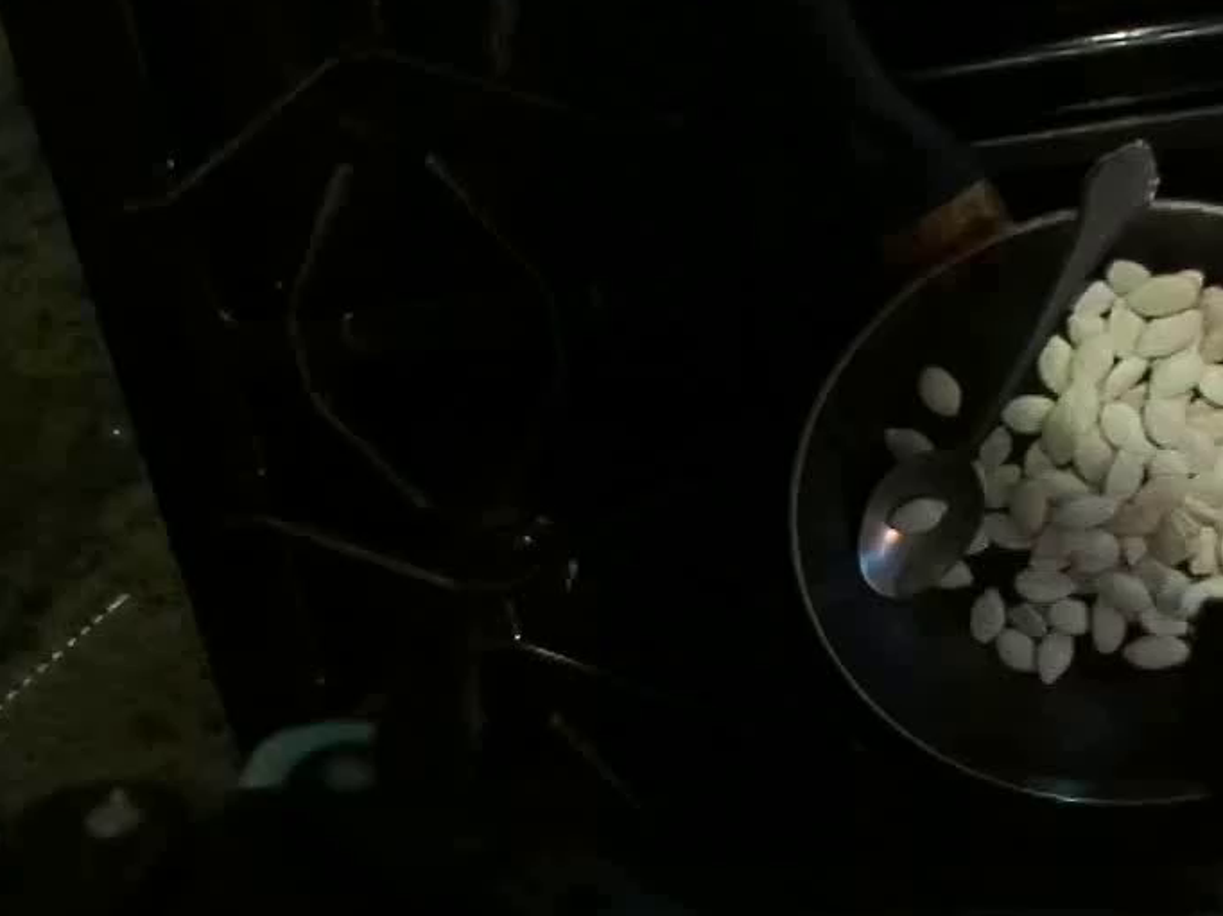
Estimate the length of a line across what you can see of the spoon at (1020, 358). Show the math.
True span ≈ 16.8 cm
Edge pixels: (876, 590), (1150, 152)
Span in pixels = sqrt((1150 - 876)^2 + (590 - 152)^2) = 517 px
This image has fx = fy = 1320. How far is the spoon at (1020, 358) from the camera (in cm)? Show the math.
Distance from the camera = focal length * true span / span in pixels = 1320 * 16.8 / 517 = 42.9 cm
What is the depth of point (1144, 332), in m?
0.413
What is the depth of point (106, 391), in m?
0.578
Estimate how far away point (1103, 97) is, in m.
0.416
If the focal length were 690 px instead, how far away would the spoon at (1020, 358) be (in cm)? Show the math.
Distance from the camera = focal length * true span / span in pixels = 690 * 16.8 / 517 = 22.4 cm
